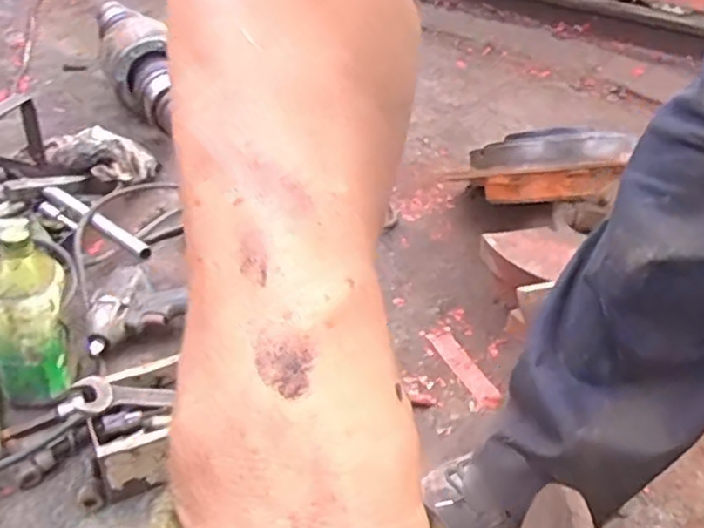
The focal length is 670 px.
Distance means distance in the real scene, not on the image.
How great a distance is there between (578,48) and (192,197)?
159.3 cm

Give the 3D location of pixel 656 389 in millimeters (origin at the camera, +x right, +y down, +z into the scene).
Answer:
(256, 105, 559)

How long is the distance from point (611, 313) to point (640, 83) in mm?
1121

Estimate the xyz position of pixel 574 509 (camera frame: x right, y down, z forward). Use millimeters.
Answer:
(104, 114, 311)

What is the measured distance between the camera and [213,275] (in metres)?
0.18

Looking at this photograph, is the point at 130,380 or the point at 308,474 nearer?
the point at 308,474

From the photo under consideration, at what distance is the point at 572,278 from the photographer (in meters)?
0.62

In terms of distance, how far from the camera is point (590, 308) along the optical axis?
596 millimetres

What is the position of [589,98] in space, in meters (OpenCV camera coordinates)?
(0.532, -0.370, 1.495)

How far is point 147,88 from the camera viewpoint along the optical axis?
1204 mm

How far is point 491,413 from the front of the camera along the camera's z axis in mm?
807

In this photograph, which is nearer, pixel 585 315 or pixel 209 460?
pixel 209 460

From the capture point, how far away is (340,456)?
5.98 inches

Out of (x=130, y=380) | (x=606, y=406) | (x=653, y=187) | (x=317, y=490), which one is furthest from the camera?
(x=130, y=380)

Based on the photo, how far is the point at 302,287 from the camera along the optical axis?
0.17 metres

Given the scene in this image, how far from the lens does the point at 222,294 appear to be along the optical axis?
0.18 meters

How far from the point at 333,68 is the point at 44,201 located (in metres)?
0.95

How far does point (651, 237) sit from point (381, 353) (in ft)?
1.34

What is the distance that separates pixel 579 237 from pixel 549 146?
13.9 centimetres

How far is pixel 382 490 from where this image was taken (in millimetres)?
154

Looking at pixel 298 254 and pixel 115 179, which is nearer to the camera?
pixel 298 254

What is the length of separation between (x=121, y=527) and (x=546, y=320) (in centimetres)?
46.1

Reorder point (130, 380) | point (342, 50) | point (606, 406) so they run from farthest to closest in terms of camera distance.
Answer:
point (130, 380)
point (606, 406)
point (342, 50)
